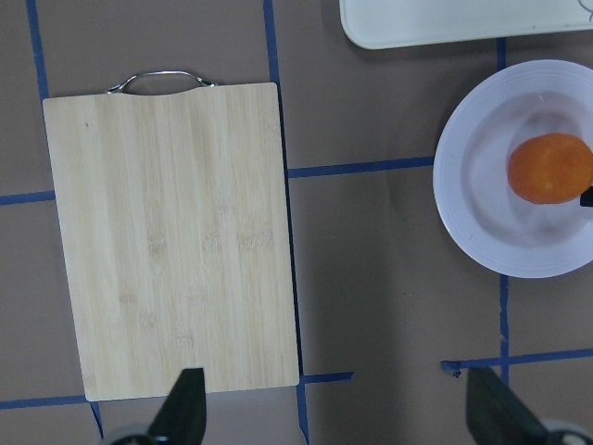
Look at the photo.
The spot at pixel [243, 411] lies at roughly 49.6 cm from the camera.
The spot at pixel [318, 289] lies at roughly 47.9 cm from the camera.
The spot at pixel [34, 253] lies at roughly 46.3 cm from the camera.
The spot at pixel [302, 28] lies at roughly 44.0 cm from the camera.
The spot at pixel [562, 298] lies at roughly 49.2 cm from the camera.
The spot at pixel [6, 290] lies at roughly 46.8 cm from the camera.
